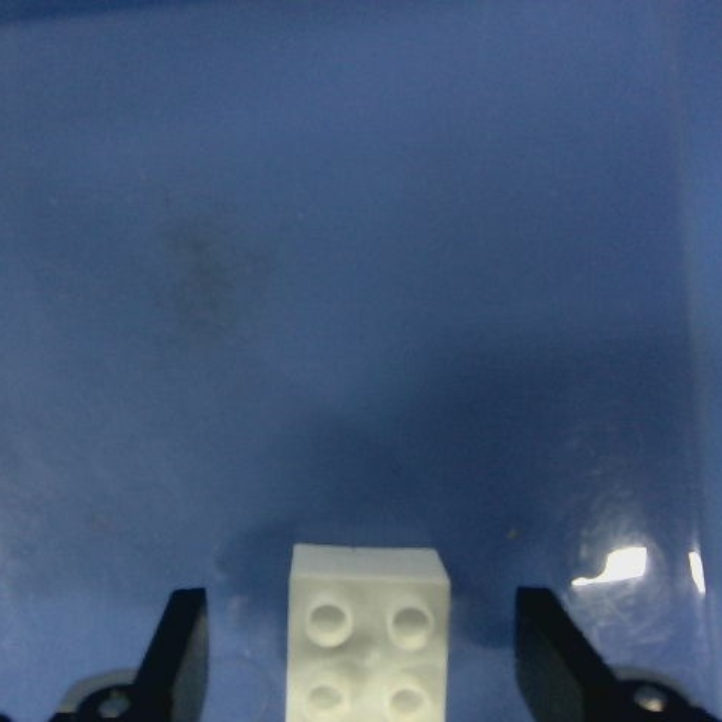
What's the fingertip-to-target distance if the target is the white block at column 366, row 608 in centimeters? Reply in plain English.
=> It's 2.2 centimetres.
